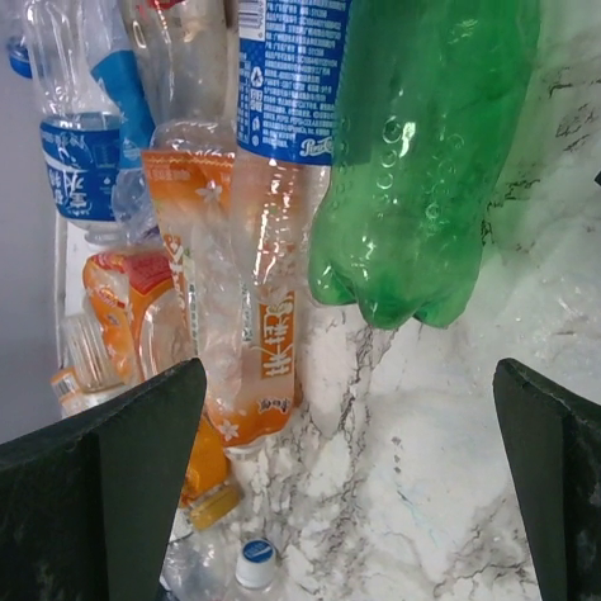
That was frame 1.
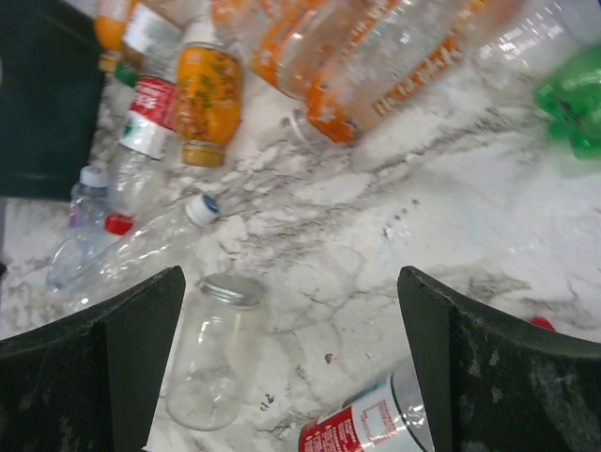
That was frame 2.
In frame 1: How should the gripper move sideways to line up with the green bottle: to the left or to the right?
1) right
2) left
1
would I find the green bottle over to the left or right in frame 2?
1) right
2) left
1
